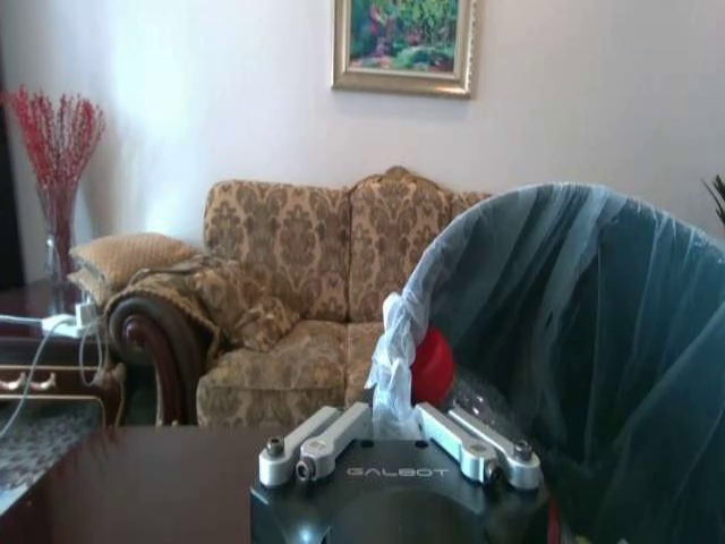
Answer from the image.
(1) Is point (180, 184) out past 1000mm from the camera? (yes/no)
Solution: yes
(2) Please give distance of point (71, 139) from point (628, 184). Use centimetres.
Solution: Just about 322.7cm.
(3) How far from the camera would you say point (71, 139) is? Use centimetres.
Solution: It's about 198.7cm away.
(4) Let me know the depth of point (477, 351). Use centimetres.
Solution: About 29.6cm.
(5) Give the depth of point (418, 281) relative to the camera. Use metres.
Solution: It's roughly 0.241m from the lens.
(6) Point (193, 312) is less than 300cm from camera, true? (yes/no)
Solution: yes
